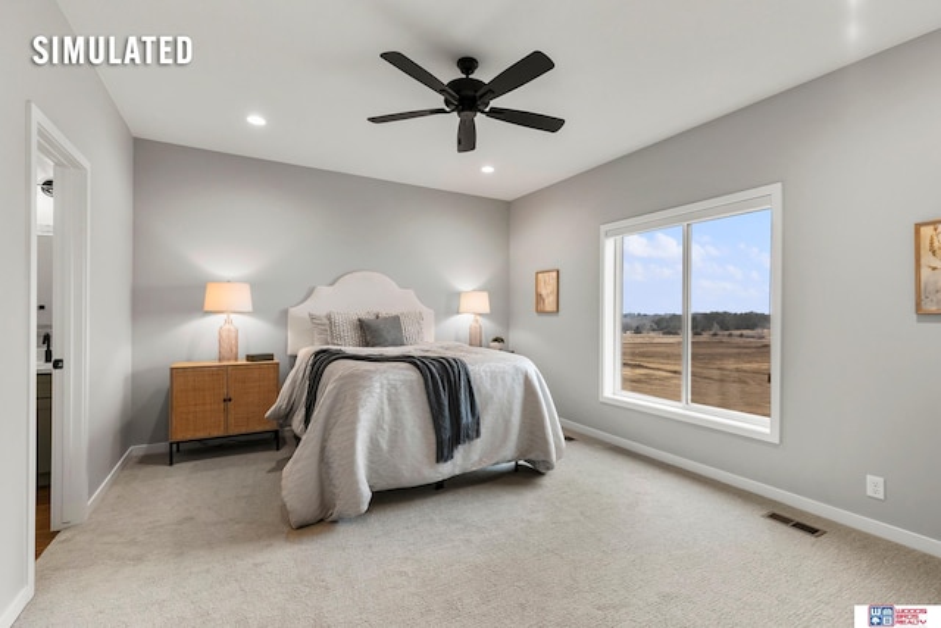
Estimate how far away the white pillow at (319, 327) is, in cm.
447.3
